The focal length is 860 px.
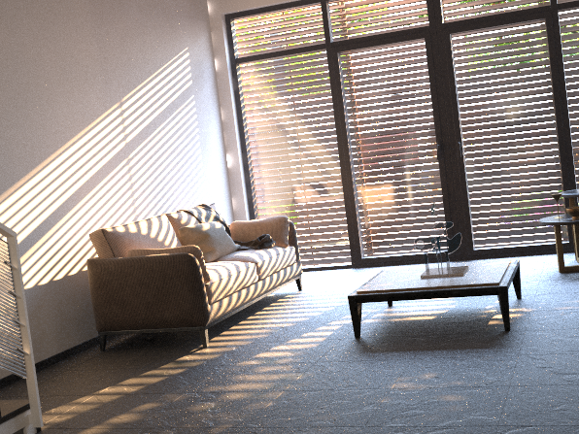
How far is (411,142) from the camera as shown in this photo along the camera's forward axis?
354 inches

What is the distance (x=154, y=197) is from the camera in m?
7.83

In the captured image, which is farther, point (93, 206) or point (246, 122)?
point (246, 122)

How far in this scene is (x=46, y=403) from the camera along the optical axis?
507 centimetres

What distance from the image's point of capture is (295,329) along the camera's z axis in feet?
20.9

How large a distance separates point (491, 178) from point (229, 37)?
3.20 metres

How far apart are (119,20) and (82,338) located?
283cm

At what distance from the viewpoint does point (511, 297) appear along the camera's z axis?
21.7 feet

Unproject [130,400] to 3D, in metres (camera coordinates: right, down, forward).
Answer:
(-0.91, 1.05, 4.91)

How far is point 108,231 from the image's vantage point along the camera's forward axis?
6.37m

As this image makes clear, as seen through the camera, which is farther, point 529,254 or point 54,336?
point 529,254

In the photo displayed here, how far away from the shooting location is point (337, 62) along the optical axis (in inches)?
357

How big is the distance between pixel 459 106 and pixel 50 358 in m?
4.85

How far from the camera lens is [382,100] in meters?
9.05

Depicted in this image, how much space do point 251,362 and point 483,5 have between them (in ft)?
16.0

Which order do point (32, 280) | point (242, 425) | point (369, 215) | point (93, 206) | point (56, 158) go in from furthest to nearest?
point (369, 215) > point (93, 206) > point (56, 158) > point (32, 280) > point (242, 425)

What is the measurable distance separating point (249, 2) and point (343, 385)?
561cm

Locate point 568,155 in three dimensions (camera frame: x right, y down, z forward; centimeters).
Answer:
(272, -60, 844)

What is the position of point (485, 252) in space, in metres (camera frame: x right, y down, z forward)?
(1.99, 0.36, 8.79)

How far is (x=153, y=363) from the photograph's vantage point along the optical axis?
5.79m

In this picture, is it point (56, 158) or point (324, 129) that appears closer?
point (56, 158)

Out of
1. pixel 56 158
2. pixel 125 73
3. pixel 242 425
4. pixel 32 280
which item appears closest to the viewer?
pixel 242 425

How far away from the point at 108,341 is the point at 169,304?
0.96 m
